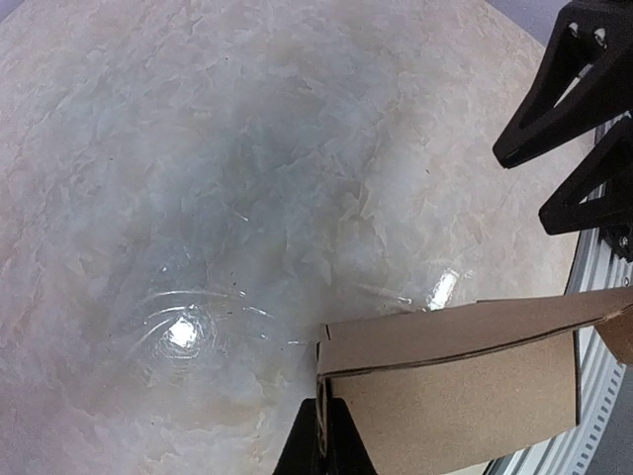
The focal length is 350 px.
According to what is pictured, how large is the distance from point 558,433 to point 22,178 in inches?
15.26

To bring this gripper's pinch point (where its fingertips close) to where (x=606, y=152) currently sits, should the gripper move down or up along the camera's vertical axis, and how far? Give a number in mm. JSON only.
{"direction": "up", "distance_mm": 88}

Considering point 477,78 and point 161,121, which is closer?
point 161,121

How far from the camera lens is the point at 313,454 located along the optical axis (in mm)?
65

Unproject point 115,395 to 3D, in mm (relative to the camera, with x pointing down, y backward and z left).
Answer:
(109, -198, 140)

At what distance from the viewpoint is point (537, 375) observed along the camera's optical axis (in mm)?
112

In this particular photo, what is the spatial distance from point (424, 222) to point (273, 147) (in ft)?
0.429

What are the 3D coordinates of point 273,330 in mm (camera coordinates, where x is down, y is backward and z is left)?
(62, -229, 30)

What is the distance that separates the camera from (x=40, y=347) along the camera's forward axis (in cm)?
19.3

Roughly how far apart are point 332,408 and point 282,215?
17.7 cm

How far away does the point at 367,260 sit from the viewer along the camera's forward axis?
0.251 meters

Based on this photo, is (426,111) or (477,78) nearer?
(426,111)

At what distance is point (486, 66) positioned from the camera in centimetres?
32.8

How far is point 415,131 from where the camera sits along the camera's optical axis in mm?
286

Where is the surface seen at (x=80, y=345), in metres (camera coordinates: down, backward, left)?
(0.076, -0.200, 0.168)

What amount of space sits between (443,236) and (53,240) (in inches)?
12.01

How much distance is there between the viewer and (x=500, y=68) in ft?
1.092

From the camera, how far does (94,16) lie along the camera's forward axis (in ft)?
0.859

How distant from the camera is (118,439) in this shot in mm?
190

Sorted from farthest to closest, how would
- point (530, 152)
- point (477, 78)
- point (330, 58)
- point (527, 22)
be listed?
point (527, 22), point (477, 78), point (330, 58), point (530, 152)

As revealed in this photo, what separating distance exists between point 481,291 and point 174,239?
23.9 centimetres

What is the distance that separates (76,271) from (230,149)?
5.84 inches

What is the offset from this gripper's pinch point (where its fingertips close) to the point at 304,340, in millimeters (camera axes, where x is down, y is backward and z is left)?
(19, -136, 10)

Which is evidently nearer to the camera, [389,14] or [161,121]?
[161,121]

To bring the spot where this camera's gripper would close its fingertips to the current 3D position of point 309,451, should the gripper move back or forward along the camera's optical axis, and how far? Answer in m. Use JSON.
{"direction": "back", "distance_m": 0.028}

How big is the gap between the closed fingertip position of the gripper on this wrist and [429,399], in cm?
4.2

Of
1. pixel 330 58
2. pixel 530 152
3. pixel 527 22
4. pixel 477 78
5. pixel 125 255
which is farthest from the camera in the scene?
pixel 527 22
